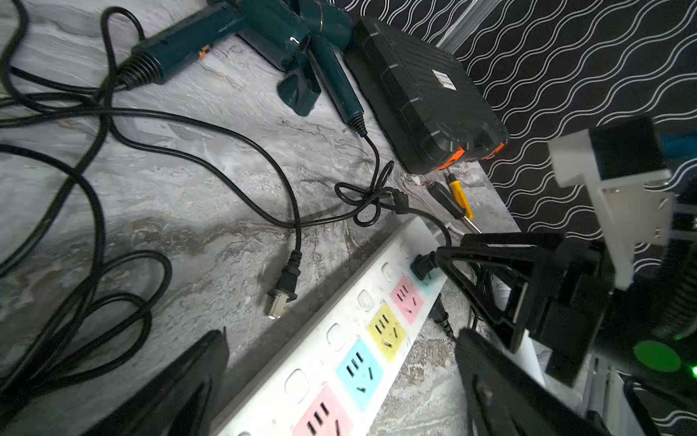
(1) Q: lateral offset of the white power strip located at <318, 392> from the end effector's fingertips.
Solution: 1.7 cm to the left
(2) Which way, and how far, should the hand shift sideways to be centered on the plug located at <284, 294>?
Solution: 4.6 cm to the left
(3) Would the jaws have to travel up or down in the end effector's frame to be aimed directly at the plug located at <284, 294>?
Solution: down
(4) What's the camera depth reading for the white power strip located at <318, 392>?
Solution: 16.5 cm
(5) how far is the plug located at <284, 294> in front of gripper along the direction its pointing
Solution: 7.9 cm
